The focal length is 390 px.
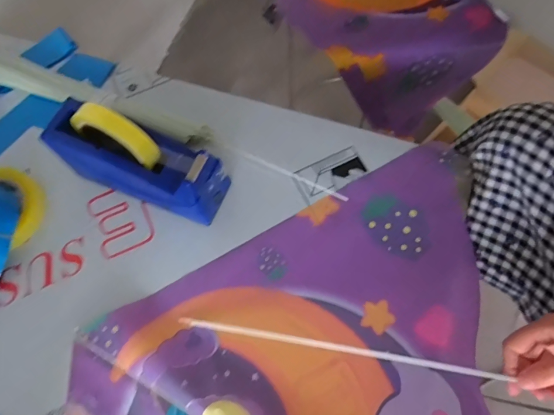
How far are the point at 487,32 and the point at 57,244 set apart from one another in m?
0.76

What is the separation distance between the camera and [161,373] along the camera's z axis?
43.0cm

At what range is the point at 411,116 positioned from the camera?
776 mm

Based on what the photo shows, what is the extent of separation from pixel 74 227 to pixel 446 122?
3.070ft

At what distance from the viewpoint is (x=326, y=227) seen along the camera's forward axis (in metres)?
0.49

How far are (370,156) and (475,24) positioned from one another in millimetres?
380

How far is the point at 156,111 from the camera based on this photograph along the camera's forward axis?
54.6 cm

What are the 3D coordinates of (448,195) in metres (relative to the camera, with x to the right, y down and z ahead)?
(0.222, -0.015, 0.504)

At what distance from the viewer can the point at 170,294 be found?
0.46 metres

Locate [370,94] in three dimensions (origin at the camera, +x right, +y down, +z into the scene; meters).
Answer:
(0.167, -0.201, 0.697)

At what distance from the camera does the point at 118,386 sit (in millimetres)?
427

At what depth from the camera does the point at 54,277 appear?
48.1cm

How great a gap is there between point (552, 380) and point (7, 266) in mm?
602

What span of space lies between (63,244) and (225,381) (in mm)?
269

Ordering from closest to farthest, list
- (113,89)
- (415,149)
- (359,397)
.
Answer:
(359,397) → (415,149) → (113,89)

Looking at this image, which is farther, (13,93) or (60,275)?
(13,93)

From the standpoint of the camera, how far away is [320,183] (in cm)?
51.1

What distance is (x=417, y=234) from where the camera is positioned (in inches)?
18.79

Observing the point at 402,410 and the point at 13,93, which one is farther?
the point at 13,93

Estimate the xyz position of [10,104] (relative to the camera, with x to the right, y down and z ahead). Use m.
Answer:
(-0.399, -0.154, 0.586)

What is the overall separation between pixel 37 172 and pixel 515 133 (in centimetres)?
60.9

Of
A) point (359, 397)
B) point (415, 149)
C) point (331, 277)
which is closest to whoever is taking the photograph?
point (359, 397)

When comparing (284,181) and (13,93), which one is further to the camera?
(13,93)
